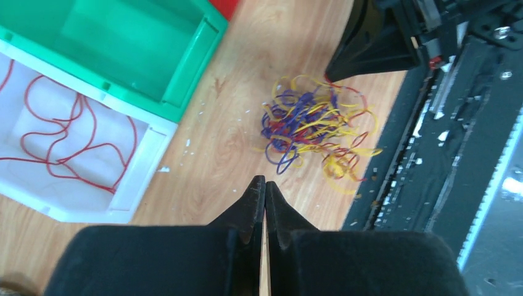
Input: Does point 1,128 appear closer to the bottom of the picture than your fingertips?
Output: No.
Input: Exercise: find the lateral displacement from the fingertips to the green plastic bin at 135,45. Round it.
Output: Just about 15 centimeters to the left.
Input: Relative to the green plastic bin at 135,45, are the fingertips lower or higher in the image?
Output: The fingertips are lower in the image.
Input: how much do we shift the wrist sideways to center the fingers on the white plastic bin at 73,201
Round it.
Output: Approximately 18 centimeters to the left.
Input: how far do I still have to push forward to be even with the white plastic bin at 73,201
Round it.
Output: Around 4 centimeters forward.
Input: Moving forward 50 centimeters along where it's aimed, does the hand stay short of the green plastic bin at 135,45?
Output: no
